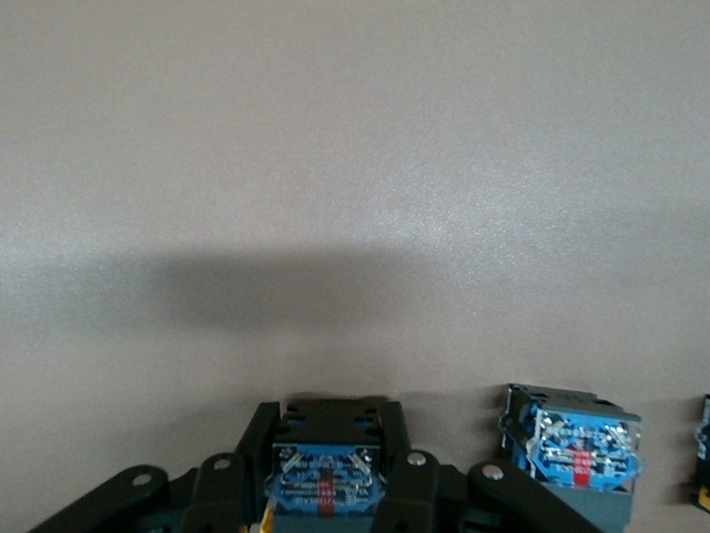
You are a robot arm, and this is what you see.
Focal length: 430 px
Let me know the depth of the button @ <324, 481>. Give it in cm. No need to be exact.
13 cm
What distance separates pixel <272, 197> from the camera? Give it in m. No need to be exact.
0.16 m
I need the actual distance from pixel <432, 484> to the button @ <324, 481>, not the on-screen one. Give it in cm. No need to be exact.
4 cm
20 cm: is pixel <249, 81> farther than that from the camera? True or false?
false
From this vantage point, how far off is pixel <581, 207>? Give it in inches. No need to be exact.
6 in
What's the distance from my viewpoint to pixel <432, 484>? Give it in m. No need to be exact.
0.10 m
